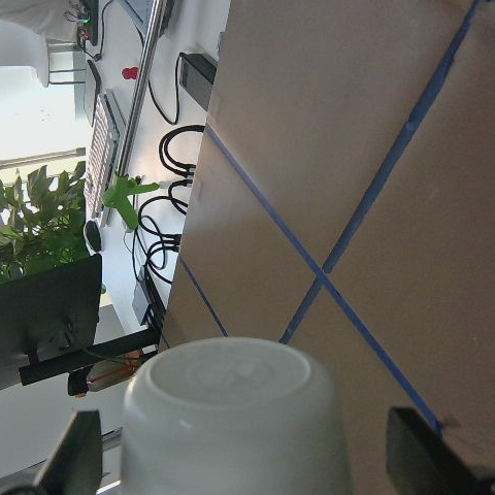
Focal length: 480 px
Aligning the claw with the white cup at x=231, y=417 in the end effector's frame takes 0.2 inches left and 0.8 inches up.
